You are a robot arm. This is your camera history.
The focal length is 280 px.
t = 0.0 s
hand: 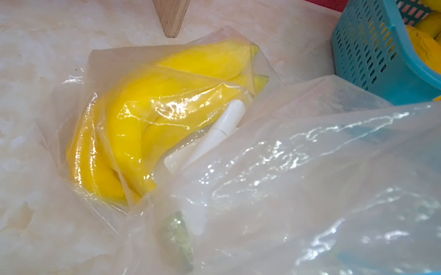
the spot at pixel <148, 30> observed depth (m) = 0.355
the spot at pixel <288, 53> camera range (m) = 0.452
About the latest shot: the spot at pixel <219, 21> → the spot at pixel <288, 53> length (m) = 0.106
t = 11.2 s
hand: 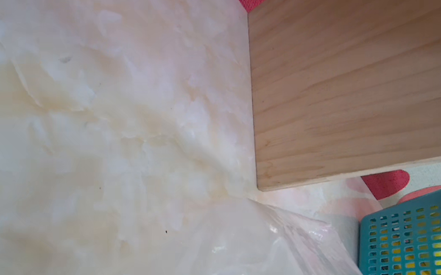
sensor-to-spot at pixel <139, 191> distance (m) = 0.176
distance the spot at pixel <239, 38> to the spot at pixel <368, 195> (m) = 0.374
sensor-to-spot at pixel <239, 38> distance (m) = 0.340
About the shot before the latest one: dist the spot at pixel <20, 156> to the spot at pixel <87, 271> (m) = 0.104
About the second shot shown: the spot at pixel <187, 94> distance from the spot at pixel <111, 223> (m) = 0.124
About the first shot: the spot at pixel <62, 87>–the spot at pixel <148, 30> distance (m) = 0.140
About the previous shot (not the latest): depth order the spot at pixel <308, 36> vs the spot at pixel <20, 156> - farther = spot at pixel <308, 36>
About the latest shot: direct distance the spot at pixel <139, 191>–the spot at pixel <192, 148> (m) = 0.066
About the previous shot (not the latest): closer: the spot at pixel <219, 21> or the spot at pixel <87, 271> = spot at pixel <87, 271>
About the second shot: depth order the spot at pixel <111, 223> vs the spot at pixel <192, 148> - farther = spot at pixel <192, 148>
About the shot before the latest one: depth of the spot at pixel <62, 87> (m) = 0.255
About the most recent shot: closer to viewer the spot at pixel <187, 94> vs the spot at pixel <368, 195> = spot at pixel <187, 94>
